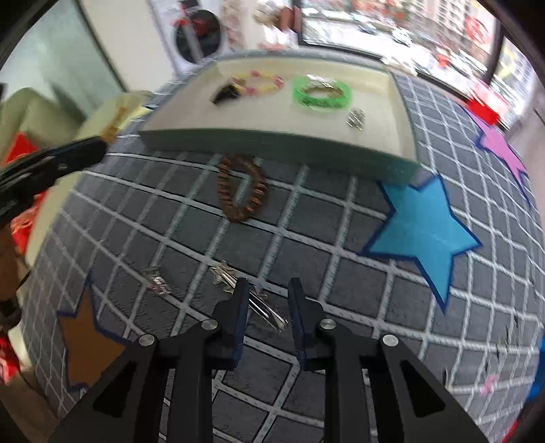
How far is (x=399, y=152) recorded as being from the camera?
0.554 feet

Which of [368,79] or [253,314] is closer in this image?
[253,314]

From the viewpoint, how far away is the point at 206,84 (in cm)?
27.1

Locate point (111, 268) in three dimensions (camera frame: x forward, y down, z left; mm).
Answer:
(156, 34, 146)

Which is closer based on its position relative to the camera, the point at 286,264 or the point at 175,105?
the point at 286,264

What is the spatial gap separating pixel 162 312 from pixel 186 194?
10.3 centimetres

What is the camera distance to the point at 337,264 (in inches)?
5.33

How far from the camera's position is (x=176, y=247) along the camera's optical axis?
15.6 cm

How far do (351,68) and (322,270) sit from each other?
0.288 meters

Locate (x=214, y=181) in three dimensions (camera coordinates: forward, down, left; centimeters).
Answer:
(17.9, -4.6, 4.7)

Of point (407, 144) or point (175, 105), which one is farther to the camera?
point (175, 105)

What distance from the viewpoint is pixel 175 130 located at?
0.564ft

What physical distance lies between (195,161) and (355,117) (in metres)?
0.176

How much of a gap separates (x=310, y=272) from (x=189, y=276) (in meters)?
0.087

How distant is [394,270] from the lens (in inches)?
5.01

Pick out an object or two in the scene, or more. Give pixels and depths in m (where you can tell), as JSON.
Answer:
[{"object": "silver hair clip", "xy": [262, 309], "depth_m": 0.128}, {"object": "brown bead bracelet", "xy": [243, 192]}]

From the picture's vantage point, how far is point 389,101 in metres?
0.207

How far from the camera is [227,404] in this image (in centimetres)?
10.3
